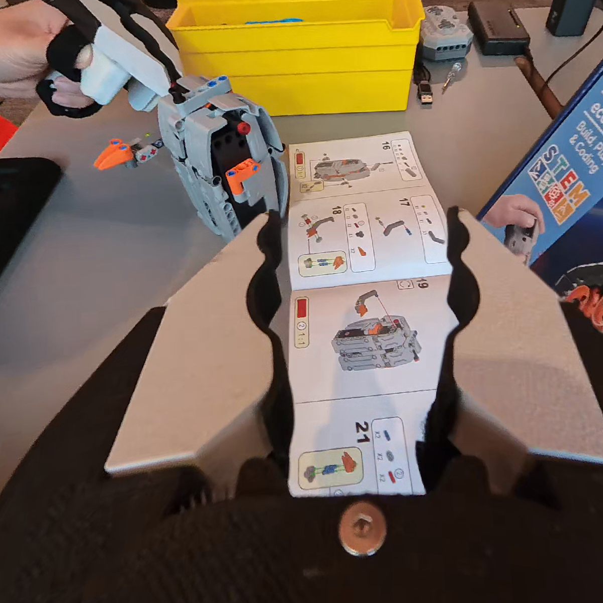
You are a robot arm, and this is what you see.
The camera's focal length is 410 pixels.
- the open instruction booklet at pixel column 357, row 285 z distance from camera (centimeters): 29.6
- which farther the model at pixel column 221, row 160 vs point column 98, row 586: model at pixel column 221, row 160
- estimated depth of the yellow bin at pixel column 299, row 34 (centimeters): 34.6
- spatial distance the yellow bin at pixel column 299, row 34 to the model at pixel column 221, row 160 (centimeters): 17.6
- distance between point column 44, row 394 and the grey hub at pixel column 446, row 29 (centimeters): 52.7
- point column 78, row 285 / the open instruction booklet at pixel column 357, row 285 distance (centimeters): 21.2
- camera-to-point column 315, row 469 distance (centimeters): 24.1
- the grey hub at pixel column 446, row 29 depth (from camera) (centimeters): 43.2
